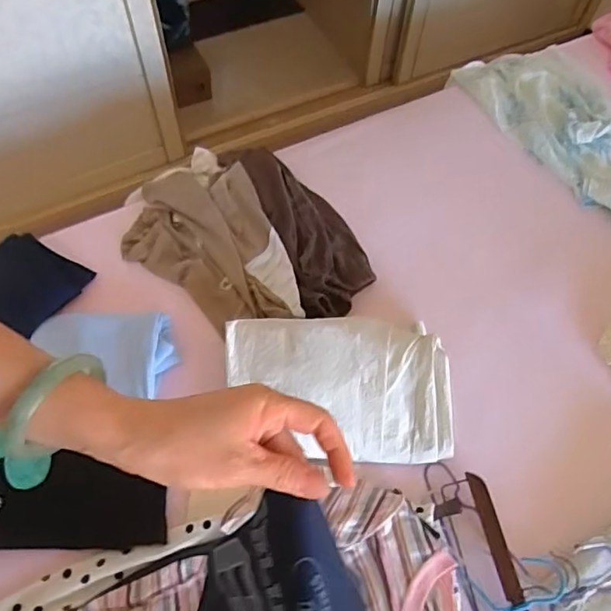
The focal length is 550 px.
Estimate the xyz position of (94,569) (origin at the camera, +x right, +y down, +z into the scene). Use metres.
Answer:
(-0.264, 0.333, 0.714)

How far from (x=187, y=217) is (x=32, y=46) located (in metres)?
0.50

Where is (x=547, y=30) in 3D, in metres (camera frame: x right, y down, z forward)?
(0.836, -0.946, 1.872)

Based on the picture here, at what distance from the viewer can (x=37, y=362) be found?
31.9cm

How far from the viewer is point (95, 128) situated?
1.37 m

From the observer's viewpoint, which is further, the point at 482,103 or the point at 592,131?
the point at 482,103

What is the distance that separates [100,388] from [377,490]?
528mm

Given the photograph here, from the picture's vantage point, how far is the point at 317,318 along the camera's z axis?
0.84 meters

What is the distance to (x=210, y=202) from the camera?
0.98 meters

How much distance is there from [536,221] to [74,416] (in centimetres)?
100.2

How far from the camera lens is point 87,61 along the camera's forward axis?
119.8 cm

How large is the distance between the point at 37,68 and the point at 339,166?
2.078ft

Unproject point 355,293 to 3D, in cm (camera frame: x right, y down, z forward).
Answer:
(8.5, -2.1, 92.3)

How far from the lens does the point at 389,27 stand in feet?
5.55

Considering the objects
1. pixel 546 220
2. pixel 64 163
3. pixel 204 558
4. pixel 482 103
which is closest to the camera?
pixel 204 558

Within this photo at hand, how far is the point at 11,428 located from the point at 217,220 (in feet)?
2.29

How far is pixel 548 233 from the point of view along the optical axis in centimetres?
106.6

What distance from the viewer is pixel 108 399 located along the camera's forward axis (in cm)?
32.1

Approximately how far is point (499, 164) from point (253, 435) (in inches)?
38.34

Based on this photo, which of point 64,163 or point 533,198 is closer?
point 533,198

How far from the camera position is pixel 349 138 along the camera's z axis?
1.14 meters

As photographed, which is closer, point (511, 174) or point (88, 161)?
point (511, 174)

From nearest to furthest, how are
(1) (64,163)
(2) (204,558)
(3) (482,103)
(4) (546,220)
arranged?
(2) (204,558), (4) (546,220), (3) (482,103), (1) (64,163)
